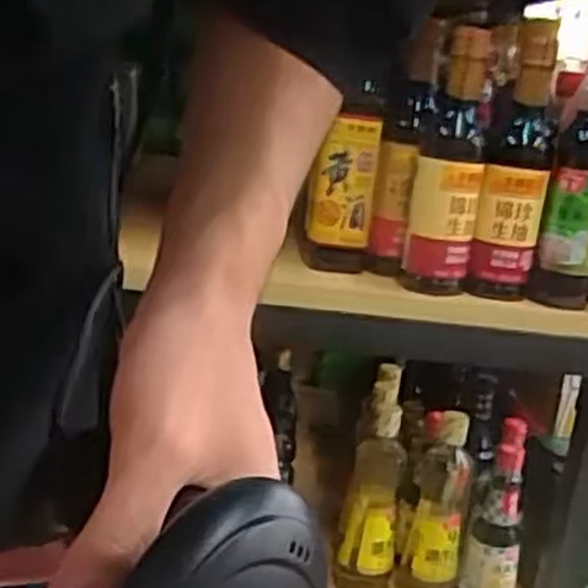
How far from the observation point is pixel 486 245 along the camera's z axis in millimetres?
838

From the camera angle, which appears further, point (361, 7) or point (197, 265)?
point (361, 7)

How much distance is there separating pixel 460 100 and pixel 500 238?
0.13 meters

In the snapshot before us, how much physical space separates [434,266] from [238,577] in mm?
633

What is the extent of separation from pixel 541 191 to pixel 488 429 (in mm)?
442

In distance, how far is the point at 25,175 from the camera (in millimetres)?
514

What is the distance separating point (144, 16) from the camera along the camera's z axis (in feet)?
1.87

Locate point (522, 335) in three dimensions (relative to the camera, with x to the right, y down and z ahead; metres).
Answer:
(0.236, 0.043, 0.898)

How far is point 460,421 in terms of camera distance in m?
1.00

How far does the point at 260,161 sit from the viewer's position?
0.36 meters

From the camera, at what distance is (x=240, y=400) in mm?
290

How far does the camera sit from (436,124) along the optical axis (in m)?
0.82

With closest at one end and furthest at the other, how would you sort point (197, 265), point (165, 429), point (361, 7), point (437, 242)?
point (165, 429) < point (197, 265) < point (361, 7) < point (437, 242)

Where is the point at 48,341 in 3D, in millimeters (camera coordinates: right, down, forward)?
(-150, 30, 544)

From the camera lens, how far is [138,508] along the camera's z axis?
24.6 centimetres

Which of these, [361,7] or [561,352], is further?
[561,352]

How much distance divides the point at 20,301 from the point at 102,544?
31.7cm

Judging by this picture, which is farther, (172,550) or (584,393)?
(584,393)

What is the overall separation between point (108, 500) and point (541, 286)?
26.01 inches

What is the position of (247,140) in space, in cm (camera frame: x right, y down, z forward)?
(-1.8, -6.1, 36.6)

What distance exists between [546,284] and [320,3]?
1.568 ft

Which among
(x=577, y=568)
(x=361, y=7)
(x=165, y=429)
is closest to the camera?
(x=165, y=429)

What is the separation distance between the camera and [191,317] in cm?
29.5
